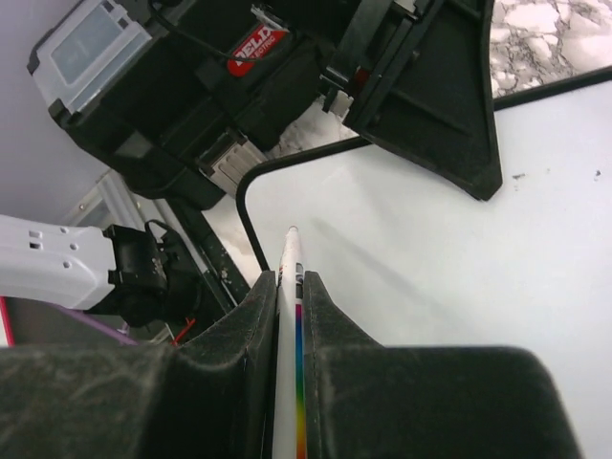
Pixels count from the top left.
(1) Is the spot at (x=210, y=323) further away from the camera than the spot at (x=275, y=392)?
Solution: yes
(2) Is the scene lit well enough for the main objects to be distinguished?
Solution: Yes, the lighting is sufficient for the main objects to be distinguished clearly.
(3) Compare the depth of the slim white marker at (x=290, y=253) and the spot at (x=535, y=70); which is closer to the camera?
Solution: slim white marker at (x=290, y=253)
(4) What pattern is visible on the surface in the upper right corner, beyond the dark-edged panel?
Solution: The surface has a pale, marble-like pattern with darker irregular veins.
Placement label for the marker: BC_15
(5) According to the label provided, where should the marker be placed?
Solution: BC_15
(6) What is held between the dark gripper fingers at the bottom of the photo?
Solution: The gripper is holding a slim, white, pen-like object with a pointed tip.
